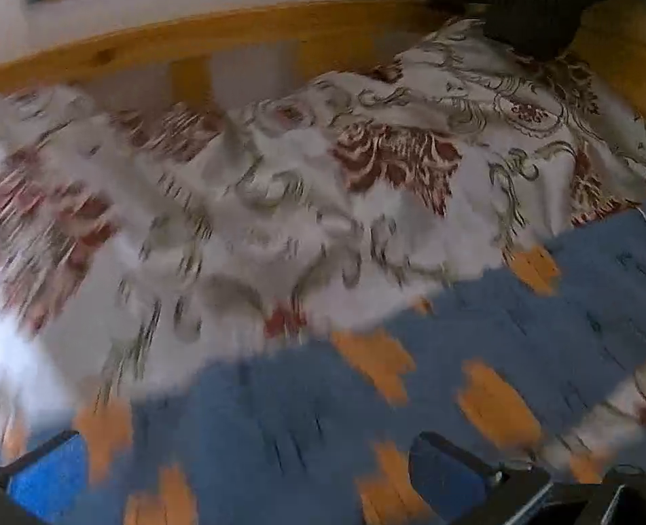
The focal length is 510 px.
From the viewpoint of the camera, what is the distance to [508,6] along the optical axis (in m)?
0.53

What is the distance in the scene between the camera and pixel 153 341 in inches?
14.73

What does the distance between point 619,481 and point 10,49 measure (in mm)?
739

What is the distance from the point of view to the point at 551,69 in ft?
2.23

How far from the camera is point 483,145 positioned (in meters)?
0.56

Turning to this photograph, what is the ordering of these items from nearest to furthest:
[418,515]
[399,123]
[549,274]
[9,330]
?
[418,515], [9,330], [549,274], [399,123]

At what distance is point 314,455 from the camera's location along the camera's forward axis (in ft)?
0.97

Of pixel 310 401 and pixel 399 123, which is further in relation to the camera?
pixel 399 123

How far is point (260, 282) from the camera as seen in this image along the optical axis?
0.42m

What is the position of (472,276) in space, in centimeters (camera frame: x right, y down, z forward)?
(14.1, 1.1, 46.3)

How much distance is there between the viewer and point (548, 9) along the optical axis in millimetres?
519

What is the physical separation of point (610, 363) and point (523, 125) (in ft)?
0.98

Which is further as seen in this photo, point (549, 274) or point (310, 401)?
point (549, 274)

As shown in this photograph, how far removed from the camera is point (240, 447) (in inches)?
11.36

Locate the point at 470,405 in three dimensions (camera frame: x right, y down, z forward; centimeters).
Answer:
(10.2, 9.4, 32.5)

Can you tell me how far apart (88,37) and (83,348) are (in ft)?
1.54

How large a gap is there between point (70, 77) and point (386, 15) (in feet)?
1.58

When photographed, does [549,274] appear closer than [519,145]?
Yes

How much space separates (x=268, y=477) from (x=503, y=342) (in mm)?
210

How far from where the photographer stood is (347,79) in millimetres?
713

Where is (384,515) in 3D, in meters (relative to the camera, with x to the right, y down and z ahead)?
(0.039, 0.143, 0.264)

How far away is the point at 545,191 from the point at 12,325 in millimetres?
523

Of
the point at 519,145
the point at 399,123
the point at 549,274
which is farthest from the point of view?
the point at 399,123
